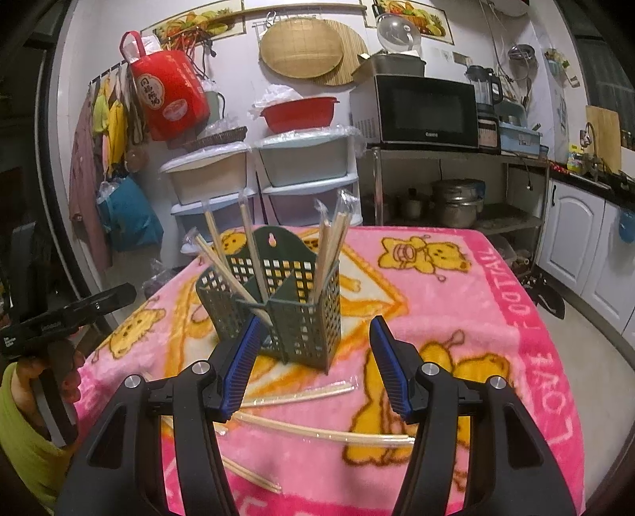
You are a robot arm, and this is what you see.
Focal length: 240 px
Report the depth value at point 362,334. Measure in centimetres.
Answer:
32.7 cm
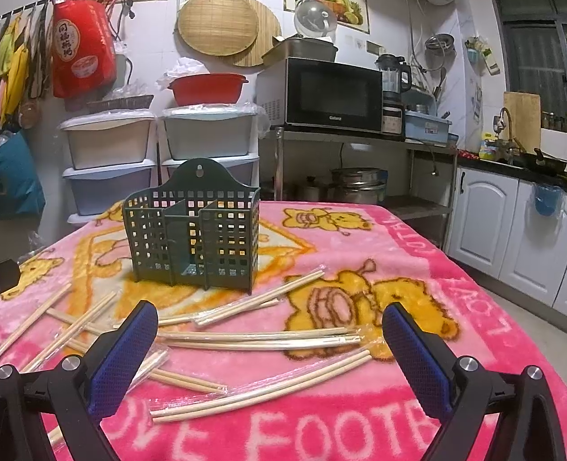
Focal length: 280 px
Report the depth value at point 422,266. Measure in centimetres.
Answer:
39.1 cm
